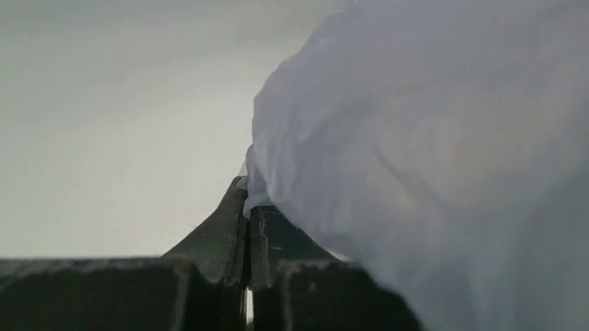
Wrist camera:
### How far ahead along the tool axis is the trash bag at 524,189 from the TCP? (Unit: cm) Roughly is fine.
5

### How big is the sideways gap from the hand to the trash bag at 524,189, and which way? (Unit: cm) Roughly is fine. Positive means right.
16

